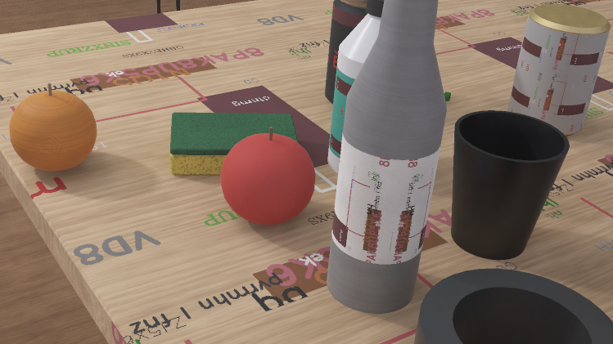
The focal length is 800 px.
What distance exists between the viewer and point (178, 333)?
491 mm

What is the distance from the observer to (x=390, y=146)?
1.514 ft

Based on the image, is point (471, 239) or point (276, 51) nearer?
point (471, 239)

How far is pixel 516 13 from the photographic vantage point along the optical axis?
109.9 centimetres

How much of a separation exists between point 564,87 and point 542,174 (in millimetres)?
229

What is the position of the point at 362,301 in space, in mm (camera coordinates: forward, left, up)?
(519, -37, -84)

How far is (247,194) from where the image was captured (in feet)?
1.861

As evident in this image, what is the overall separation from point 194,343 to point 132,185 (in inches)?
7.55

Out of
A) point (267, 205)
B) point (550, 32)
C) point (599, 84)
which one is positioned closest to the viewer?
point (267, 205)

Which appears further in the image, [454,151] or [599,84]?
[599,84]

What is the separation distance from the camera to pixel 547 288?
48.1cm

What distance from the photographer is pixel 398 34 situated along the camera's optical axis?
0.444 meters

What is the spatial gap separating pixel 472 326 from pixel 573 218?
20.0cm

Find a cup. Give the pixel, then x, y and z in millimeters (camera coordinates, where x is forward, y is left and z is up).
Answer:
(502,185), at (545, -133, -9)

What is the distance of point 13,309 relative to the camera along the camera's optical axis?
1.676 metres

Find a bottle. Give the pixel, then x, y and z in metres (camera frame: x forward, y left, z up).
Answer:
(389, 152), at (0.463, -0.048, 0.011)

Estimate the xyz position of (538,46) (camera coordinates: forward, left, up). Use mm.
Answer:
(737, -213, 115)

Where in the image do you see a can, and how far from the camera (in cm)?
(559,64), 73.2 cm

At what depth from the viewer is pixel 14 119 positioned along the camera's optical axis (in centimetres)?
62.0

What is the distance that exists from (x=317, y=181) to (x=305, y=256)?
0.350 feet
